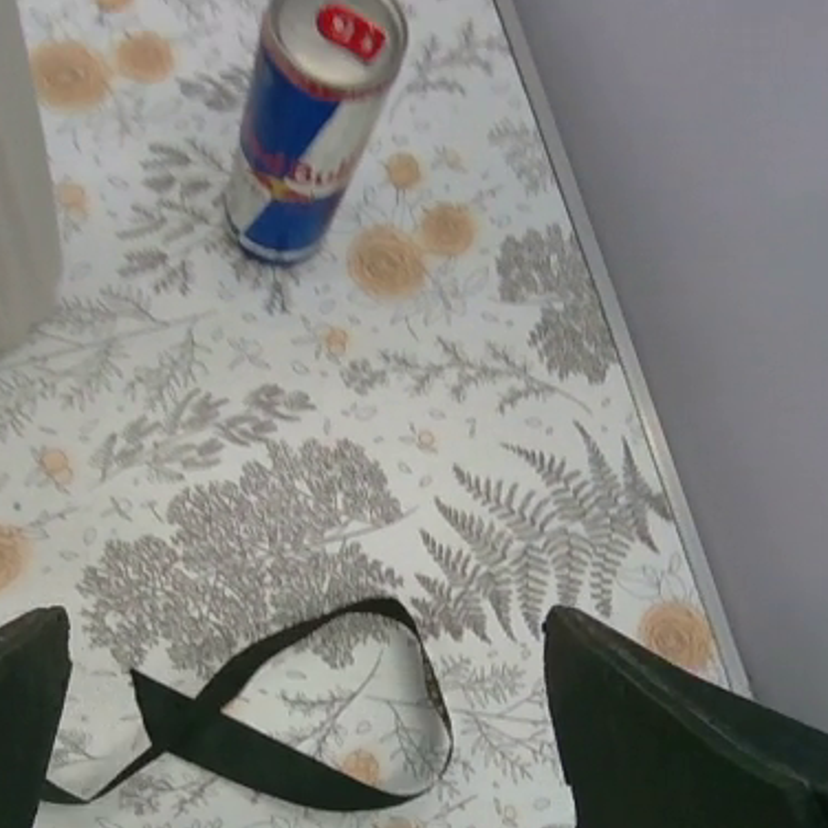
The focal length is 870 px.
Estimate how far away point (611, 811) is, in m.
0.115
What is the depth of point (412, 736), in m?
0.390
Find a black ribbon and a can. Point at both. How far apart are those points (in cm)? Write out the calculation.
Black ribbon: at (186, 727), depth ≈ 36.9 cm
Can: at (333, 45), depth ≈ 30.0 cm
Offset across the image ≈ 26.2 cm
Depth offset = 36.9 - 30.0 = 6.9 cm
Straight-line distance = sqrt(offset across the image^2 + depth offset^2) = sqrt(26.2^2 + 6.9^2) = 27.1 cm
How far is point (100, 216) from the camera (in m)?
0.411
